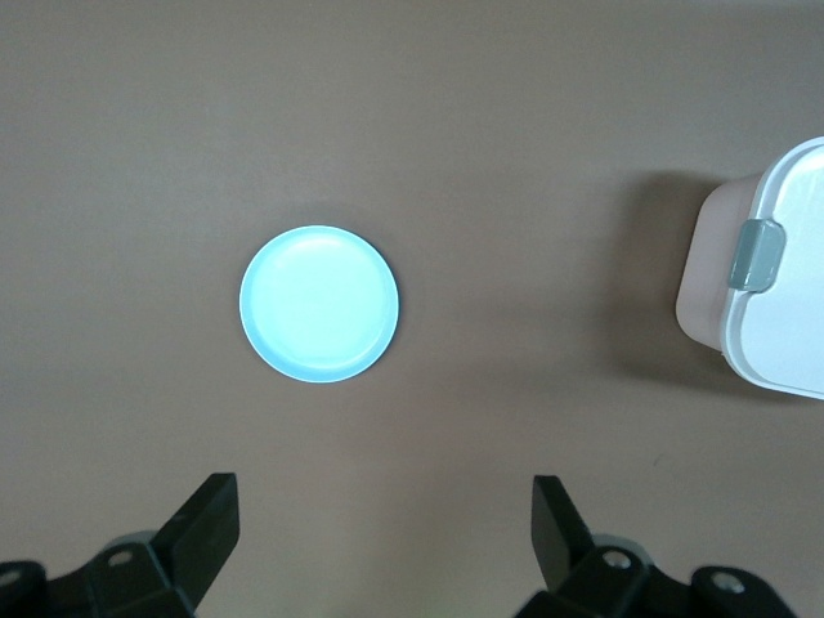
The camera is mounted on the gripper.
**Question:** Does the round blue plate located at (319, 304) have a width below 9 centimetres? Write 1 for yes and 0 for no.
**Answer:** 0

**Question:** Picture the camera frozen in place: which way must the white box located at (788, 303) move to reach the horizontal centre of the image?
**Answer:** left

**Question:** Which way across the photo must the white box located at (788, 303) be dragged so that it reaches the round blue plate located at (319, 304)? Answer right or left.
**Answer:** left

